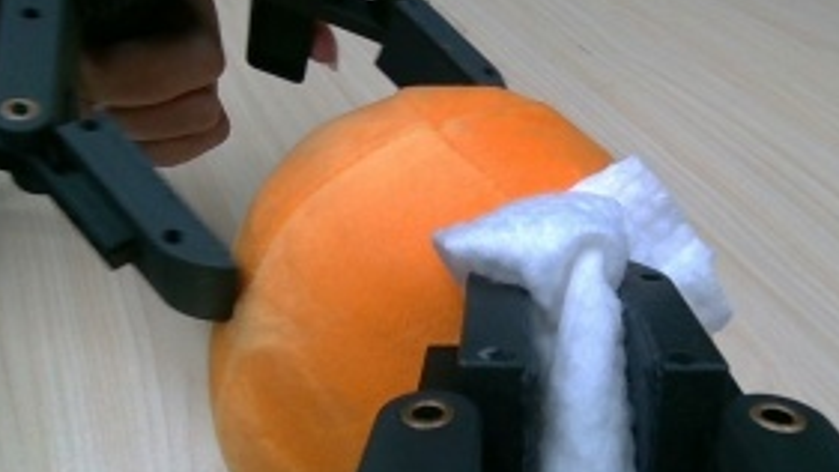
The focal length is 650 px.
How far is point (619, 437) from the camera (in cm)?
8.0
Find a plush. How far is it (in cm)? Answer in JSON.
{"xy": [350, 300], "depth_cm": 10.2}
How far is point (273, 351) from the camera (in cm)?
12.0
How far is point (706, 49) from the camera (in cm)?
42.3
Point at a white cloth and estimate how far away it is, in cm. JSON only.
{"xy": [553, 243], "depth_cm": 9.0}
